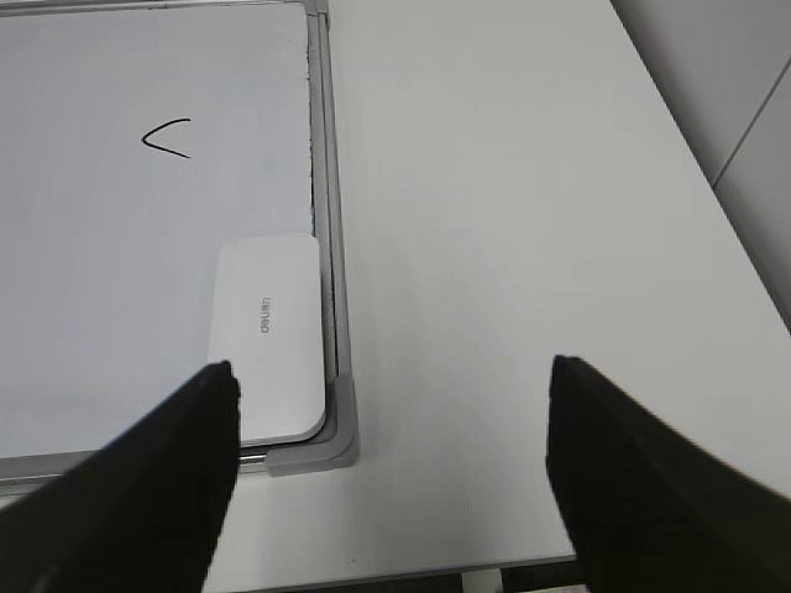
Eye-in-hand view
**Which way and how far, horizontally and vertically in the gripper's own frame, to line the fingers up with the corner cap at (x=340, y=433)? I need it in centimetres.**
It's 2.5 centimetres left and 13.2 centimetres down in the gripper's frame.

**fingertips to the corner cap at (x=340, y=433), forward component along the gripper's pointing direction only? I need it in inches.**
About 6.0 inches along the axis.

